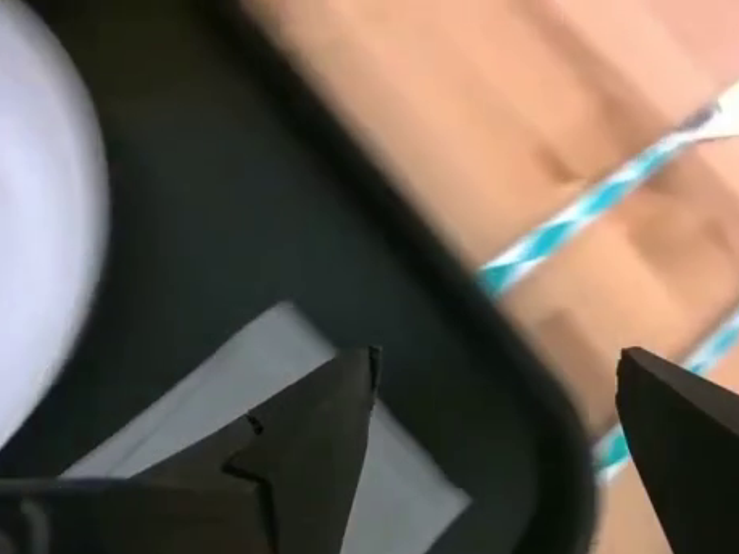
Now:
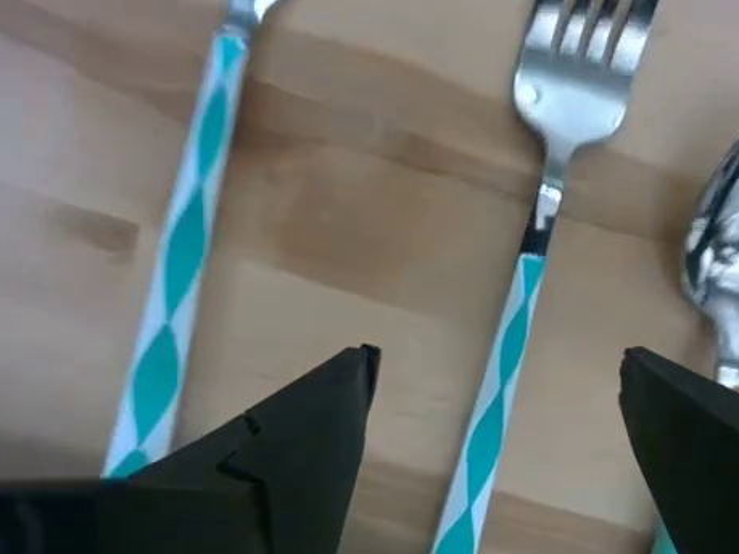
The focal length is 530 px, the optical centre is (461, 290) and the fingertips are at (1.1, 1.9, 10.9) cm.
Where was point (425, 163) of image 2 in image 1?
[715, 240]
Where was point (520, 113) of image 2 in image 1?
out of view
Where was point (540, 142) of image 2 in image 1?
out of view
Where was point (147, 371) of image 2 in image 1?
[540, 237]
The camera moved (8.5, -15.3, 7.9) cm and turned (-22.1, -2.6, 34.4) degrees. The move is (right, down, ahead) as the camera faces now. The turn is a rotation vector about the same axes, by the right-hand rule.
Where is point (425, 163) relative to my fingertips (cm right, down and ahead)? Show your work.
In image 1: (715, 240)
Lens distortion: small
With the camera's turn undone = (715, 240) rotated by (22.1, 2.6, -34.4) degrees = (638, -160)
Parallax in y = -160 − 163 = -323 px
Pixels from centre = -160 − 290 = -450 px
Depth = (focal length × move down − pixels from centre × move ahead) / parallax = (530 × (-15.3) − (-450) × 7.9) / (-323) = (-8109 − (-3555)) / (-323) = -4554 / (-323) = 14.1 cm
Right of the camera = (x − centre x) × depth / focal length = (425 − 461) × 14.1 / 530 = -1.0 cm
Down from the camera = (y − centre y) × depth / focal length = (163 − 290) × 14.1 / 530 = -3.4 cm
Offset = (right, down, depth) − fingertips = (-1.0, -3.4, 14.1) − (1.1, 1.9, 10.9) = (-2.1, -5.3, 3.2) cm
Would the fingertips close on that exact spot? no
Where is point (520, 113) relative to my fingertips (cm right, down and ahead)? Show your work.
In image 1: out of view, so can't triangulate
Estimated depth ≈ 13.3 cm
Right of the camera = (x − centre x) × depth / focal length = (520 − 461) × 13.3 / 530 = 1.5 cm
Down from the camera = (y − centre y) × depth / focal length = (113 − 290) × 13.3 / 530 = -4.4 cm
Offset = (right, down, depth) − fingertips = (1.5, -4.4, 13.3) − (1.1, 1.9, 10.9) = (0.4, -6.3, 2.4) cm
Would the fingertips close on that exact spot? no
